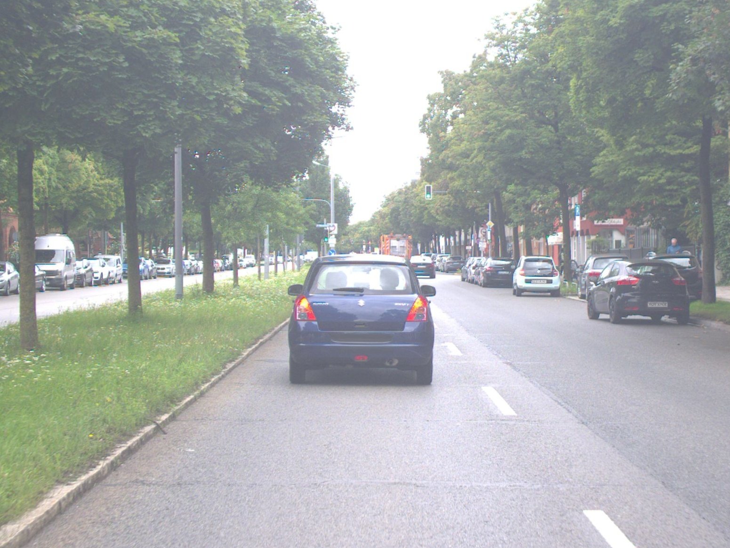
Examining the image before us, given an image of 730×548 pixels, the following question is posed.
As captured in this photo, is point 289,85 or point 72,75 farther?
point 289,85

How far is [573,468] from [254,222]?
38694mm

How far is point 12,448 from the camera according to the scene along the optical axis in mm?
10080

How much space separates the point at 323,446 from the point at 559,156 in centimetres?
5542

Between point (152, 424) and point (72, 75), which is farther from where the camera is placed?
point (72, 75)

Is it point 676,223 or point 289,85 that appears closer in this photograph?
point 289,85

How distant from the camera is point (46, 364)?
17683 millimetres

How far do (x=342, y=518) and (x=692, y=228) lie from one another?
68081mm

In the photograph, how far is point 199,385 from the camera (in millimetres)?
14881

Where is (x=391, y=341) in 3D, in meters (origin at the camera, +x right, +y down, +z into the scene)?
(0.29, 0.73, 17.58)

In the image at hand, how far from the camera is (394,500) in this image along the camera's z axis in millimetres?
9934

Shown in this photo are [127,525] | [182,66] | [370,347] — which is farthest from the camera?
[182,66]

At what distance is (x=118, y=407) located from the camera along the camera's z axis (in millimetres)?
12528

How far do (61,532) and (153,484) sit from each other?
1.81 metres

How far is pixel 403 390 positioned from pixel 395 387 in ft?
0.63

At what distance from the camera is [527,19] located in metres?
66.4

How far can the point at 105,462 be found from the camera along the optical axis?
35.0 ft

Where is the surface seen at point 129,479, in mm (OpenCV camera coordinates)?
(-1568, 1354, 10756)

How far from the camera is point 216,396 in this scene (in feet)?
54.4

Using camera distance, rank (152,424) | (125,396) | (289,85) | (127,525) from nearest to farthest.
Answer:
(127,525) → (152,424) → (125,396) → (289,85)

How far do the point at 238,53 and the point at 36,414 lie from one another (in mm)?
8141

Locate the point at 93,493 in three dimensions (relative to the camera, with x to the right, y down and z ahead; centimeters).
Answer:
(-164, 132, 982)

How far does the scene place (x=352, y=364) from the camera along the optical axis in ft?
57.8
